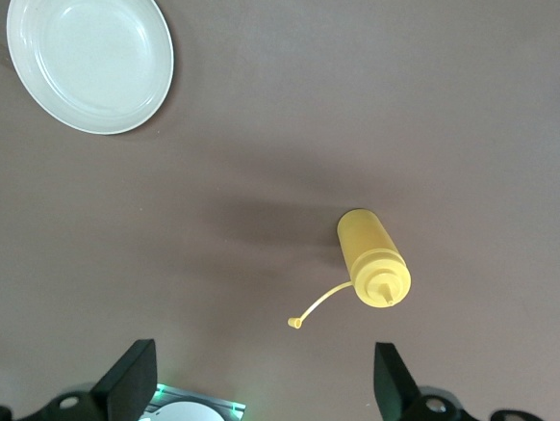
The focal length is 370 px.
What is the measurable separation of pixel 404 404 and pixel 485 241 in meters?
0.522

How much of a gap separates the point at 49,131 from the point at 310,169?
1.189 ft

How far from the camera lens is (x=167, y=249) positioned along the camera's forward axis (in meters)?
0.573

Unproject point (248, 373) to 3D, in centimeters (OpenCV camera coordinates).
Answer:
(-5.4, 28.4, 64.7)

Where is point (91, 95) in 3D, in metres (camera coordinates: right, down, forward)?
(-0.247, -0.151, 0.497)

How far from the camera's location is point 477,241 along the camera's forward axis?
0.555m

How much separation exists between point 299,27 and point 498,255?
445 mm

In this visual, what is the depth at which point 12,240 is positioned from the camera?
574mm

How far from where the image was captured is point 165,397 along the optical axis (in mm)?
667

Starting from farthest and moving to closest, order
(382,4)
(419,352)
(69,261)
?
(419,352)
(69,261)
(382,4)

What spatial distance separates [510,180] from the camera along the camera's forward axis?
52.2 cm

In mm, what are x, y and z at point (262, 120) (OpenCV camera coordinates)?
(-24, -121, 506)

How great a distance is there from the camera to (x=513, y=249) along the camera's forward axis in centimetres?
55.7

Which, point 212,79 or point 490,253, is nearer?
point 212,79

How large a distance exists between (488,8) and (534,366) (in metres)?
0.585

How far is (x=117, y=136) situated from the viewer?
0.519 metres

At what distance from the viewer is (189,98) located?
499 mm

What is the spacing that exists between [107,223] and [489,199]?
1.856ft

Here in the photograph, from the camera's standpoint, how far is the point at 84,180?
54.1 cm

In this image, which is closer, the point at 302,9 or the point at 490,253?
the point at 302,9

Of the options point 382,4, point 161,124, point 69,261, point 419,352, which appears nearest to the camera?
point 382,4

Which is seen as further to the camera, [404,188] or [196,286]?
[196,286]

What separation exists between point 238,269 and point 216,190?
0.129 metres
